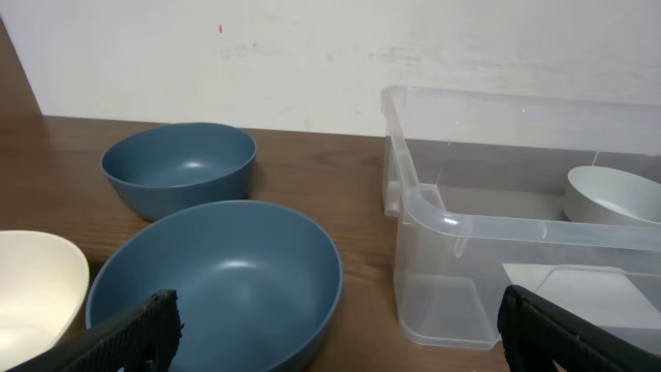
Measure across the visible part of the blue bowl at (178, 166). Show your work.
Physical size ≈ 15.6 cm
Edges: (112, 184), (256, 148)
Size in pixels = sqrt((256 - 112)^2 + (184 - 148)^2) = 148 px
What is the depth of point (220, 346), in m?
0.256
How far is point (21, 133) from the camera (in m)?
0.546
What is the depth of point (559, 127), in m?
0.414
